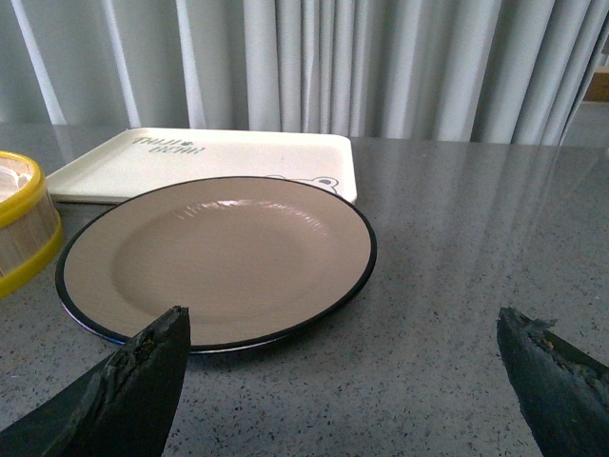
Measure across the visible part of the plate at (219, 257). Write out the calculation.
Actual span ≈ 20.9 cm
Opposite edges: (58, 265), (374, 265)
Span in the image = 374 - 58 = 316 px
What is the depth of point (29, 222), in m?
0.309
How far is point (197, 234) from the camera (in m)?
0.338
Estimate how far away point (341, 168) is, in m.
0.547
